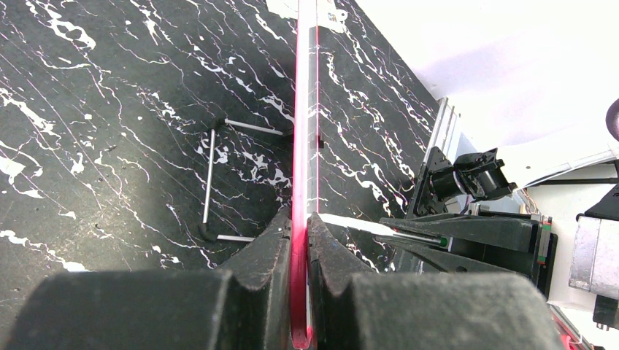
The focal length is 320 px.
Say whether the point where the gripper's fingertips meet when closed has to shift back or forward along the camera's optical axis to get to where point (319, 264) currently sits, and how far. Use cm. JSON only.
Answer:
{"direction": "back", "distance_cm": 6.8}

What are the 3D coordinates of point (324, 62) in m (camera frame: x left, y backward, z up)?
(-0.037, -0.571, 0.211)

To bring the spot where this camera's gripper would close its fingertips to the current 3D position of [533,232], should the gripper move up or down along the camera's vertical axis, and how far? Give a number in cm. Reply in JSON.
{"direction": "down", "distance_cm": 2.2}

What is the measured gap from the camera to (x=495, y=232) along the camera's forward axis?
0.787ft

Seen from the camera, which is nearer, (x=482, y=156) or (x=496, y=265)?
(x=496, y=265)

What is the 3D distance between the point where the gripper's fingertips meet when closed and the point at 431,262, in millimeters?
179

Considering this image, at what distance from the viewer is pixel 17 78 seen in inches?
11.70

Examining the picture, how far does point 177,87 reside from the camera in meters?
0.388

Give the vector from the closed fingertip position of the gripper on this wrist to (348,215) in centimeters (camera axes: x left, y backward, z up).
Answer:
(-7.3, -34.7, -4.1)

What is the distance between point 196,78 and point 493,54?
637 mm

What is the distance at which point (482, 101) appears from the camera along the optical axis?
2.544ft

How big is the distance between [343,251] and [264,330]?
3.9 cm

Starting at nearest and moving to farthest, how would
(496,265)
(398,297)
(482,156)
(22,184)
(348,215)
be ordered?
(398,297) < (496,265) < (22,184) < (348,215) < (482,156)

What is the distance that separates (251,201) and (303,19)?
11.01 inches

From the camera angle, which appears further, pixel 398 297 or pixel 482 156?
pixel 482 156

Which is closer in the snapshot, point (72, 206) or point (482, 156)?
point (72, 206)

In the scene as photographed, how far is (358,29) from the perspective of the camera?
67.0 cm

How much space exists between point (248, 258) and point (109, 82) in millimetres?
350

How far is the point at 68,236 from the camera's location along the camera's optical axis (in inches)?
11.23

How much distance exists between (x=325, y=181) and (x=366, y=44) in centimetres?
35.8

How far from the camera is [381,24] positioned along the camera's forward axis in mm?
734

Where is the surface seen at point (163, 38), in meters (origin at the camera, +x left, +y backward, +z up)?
(0.178, -0.396, 0.178)

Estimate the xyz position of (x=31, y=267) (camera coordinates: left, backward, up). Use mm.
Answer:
(232, -265, -76)

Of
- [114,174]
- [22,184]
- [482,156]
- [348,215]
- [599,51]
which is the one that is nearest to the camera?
[22,184]

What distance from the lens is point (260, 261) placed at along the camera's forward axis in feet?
0.268

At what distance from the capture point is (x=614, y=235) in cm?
16.9

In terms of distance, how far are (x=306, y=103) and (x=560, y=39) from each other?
739 millimetres
